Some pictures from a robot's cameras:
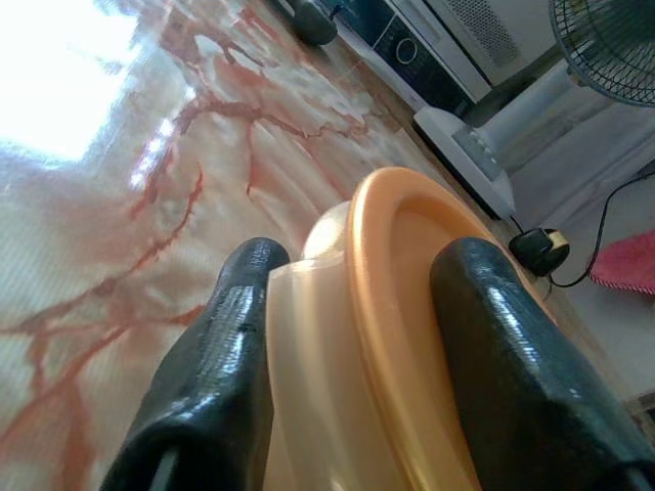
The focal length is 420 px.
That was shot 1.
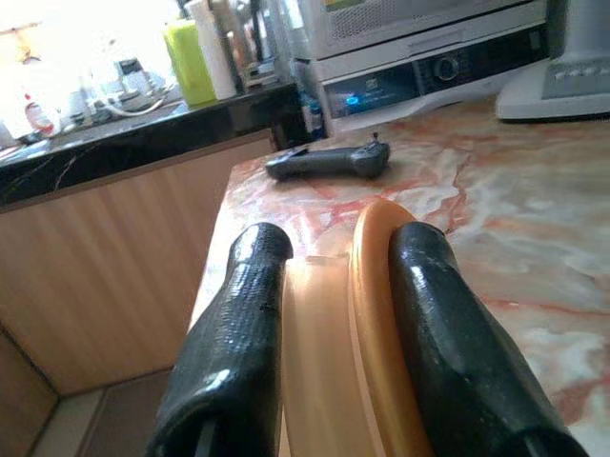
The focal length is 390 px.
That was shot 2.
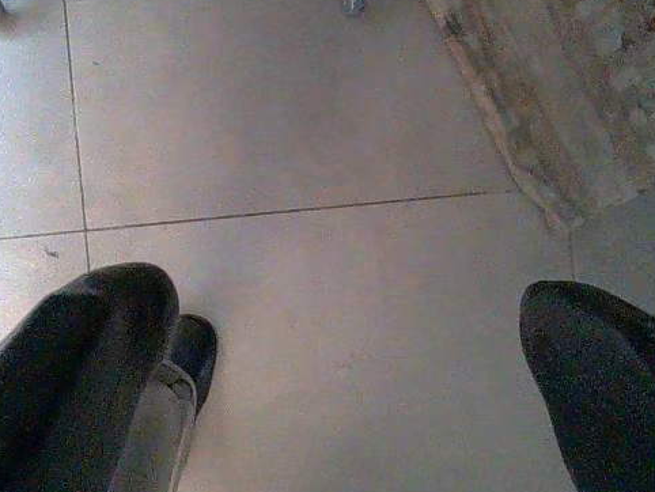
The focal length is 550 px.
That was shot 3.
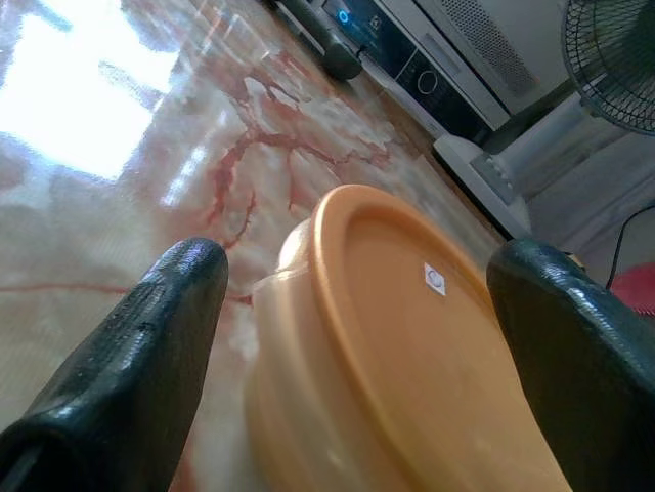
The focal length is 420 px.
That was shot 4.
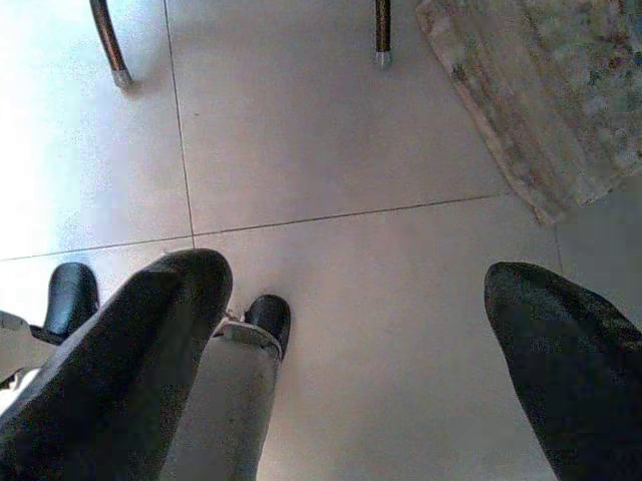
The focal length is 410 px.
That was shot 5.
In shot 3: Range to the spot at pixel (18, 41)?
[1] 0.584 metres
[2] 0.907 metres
1
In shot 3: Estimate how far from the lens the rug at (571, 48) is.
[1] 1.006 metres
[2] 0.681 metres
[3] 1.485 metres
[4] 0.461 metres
2
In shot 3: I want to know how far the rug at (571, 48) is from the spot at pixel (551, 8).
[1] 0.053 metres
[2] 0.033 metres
1
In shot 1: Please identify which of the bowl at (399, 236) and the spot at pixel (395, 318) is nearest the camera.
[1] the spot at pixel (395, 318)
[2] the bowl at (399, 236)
1
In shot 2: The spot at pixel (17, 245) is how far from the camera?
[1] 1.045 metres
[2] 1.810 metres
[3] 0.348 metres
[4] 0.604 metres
1
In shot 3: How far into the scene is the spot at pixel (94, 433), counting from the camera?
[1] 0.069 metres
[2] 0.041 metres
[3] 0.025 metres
1
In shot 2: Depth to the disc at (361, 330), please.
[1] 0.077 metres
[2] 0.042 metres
1
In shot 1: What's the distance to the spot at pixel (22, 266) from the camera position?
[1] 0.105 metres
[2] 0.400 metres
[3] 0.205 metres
1
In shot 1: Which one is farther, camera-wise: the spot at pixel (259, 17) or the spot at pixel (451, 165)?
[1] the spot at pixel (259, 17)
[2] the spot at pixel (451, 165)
2
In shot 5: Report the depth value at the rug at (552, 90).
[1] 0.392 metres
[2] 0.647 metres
2
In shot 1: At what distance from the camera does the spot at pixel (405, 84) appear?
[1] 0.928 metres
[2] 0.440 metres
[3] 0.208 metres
1
